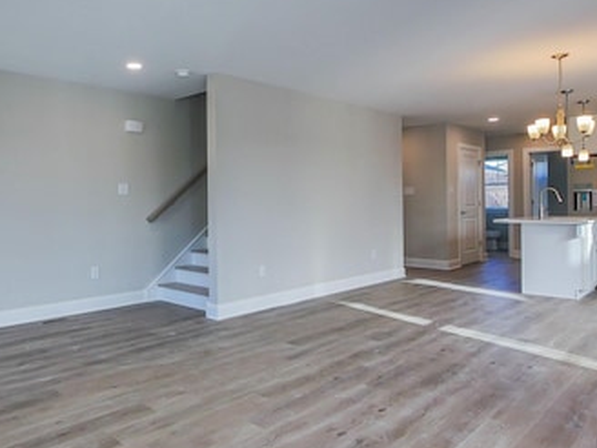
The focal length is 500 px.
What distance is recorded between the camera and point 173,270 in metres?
5.85

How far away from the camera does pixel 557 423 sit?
9.42ft

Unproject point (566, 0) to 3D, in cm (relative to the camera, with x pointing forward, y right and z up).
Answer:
(355, 167, 143)

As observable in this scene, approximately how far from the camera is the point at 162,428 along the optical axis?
2488 mm

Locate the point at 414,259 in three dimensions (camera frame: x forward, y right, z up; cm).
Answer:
(905, 187, -59)

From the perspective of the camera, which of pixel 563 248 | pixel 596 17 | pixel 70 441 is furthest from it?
pixel 563 248

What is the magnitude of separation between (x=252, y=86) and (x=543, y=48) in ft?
8.41

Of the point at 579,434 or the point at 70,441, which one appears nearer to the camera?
the point at 70,441

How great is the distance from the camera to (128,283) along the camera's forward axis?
17.7 ft

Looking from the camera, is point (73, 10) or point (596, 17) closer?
point (73, 10)

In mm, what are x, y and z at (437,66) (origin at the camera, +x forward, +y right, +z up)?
(5009, 1255, 1490)

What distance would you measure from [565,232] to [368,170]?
7.60ft

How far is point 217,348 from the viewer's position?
153 inches

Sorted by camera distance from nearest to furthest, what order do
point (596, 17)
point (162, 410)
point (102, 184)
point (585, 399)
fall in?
1. point (162, 410)
2. point (585, 399)
3. point (596, 17)
4. point (102, 184)

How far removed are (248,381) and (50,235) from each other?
2704mm

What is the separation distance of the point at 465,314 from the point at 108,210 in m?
3.79

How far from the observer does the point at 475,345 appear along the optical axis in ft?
13.9

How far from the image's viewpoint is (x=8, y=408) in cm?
258

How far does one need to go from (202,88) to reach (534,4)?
122 inches

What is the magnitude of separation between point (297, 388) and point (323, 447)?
0.72 metres

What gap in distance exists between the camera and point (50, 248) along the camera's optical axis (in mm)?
4607

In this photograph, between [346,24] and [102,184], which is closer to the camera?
[346,24]

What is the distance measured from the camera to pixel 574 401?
3.18 m
